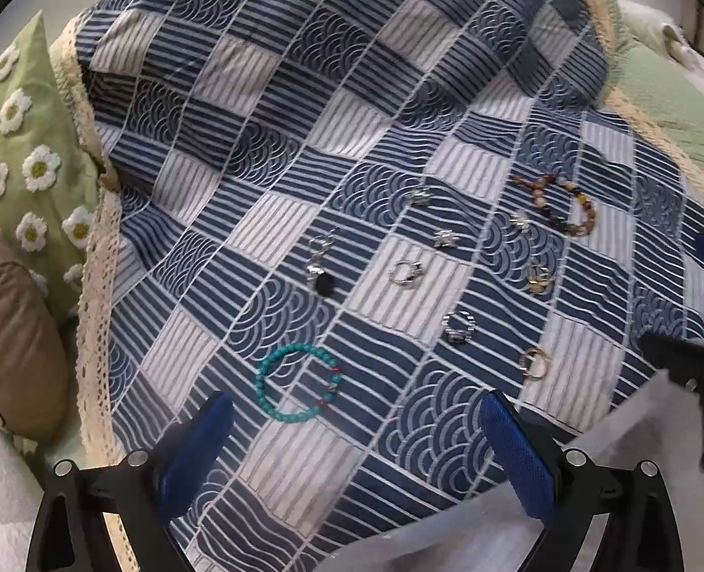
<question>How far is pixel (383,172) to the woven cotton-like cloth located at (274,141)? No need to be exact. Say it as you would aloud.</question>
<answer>thirteen centimetres</answer>
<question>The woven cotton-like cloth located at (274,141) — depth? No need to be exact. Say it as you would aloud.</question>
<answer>thirty-one centimetres</answer>
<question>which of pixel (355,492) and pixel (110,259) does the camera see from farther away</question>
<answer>pixel (110,259)</answer>
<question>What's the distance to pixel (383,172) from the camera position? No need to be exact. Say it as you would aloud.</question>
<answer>twenty-eight centimetres</answer>
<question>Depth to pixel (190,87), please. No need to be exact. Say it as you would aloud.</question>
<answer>twenty-four centimetres</answer>
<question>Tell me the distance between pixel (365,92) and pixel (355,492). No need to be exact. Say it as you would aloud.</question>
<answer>thirty-seven centimetres</answer>
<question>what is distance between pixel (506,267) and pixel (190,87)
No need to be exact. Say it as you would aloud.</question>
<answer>thirty-five centimetres</answer>
